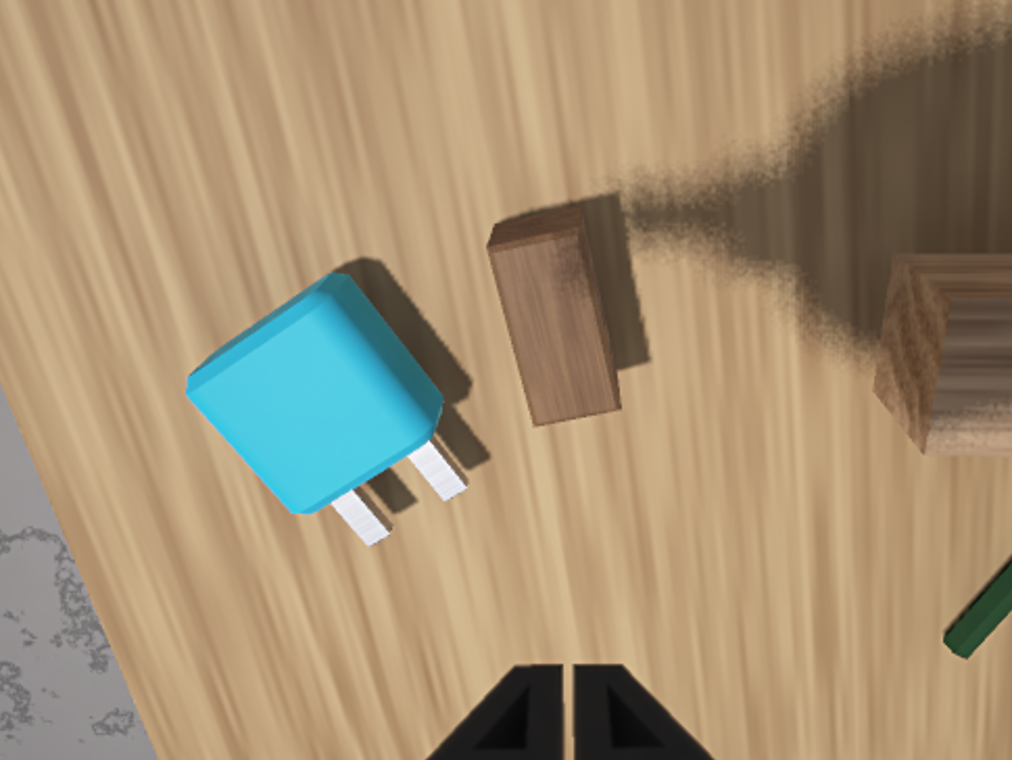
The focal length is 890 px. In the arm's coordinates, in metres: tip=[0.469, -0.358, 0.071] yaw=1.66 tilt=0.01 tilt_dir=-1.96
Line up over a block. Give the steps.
Block: pixel (556, 316)
Going straight down, the gripper lands at: (569, 350)
Offset right in the picture: about -0.002 m
Offset up in the picture: about 0.007 m
Picture right, in the arm's axes = (cos(yaw), sin(yaw)) = (cos(1.66), sin(1.66)) = (-0.089, 0.996)
Picture up, in the arm's axes = (-sin(yaw), cos(yaw)) = (-0.996, -0.089)
Move = offset right * picture right + offset up * picture up = -0.002 * (-0.089, 0.996) + 0.007 * (-0.996, -0.089) = (-0.007, -0.003) m
Target = tip + move = (0.469, -0.358) + (-0.007, -0.003) = (0.462, -0.361) m
Length of the move = sqrt((-0.007)^2 + (-0.003)^2) = 0.008 m
Already lined up (within 0.02 m)? 0.008 < 0.02, so yes
